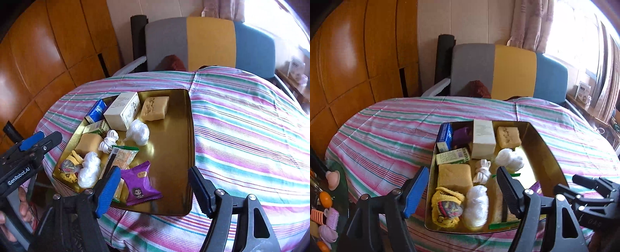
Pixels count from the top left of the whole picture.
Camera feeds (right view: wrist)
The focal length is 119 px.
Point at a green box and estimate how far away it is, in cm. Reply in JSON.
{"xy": [452, 156], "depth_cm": 25.9}
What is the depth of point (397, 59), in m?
0.837
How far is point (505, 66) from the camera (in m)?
0.836
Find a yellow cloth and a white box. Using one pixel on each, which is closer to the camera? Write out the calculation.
Yellow cloth: at (436, 200), depth ≈ 16.8 cm
White box: at (483, 138), depth ≈ 26.3 cm
Depths: 16.8 < 26.3
Closer: yellow cloth
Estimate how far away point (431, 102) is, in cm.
55.9
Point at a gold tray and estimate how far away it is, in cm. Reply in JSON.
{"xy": [546, 147], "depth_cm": 24.9}
